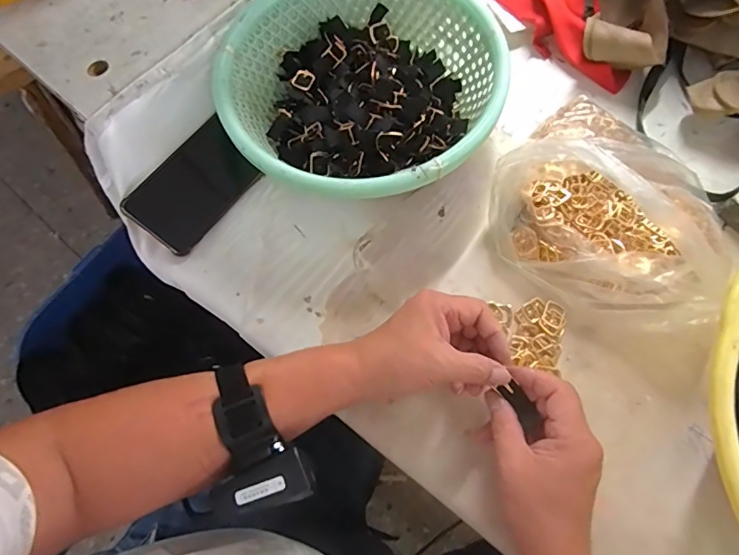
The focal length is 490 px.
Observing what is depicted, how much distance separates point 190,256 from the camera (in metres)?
0.49

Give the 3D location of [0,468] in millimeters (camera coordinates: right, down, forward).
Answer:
(-204, 105, 291)

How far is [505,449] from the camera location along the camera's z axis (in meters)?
0.35

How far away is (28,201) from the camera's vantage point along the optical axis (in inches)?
60.07

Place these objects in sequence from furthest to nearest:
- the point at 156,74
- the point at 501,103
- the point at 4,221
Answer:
the point at 4,221, the point at 156,74, the point at 501,103

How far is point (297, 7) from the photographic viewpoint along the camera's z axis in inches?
19.68

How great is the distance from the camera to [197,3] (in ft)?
1.59

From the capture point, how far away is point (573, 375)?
41.2cm

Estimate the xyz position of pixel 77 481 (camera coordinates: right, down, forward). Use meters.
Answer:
(-0.181, 0.126, 0.324)

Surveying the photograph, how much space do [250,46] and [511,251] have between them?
328mm

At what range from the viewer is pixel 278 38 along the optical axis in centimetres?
50.7

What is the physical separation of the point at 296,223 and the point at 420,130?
155 millimetres

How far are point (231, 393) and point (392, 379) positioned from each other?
0.12 metres

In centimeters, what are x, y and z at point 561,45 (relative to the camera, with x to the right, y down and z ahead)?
(21.5, -25.9, 51.7)

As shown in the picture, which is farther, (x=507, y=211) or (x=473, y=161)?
(x=473, y=161)

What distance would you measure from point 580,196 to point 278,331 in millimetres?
313

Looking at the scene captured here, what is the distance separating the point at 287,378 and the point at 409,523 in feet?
2.43

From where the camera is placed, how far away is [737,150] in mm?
466

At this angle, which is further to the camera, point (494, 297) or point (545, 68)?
point (545, 68)

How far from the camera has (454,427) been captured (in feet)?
1.34

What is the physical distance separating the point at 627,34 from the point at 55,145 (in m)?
1.63

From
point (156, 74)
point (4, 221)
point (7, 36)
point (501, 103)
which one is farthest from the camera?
point (4, 221)
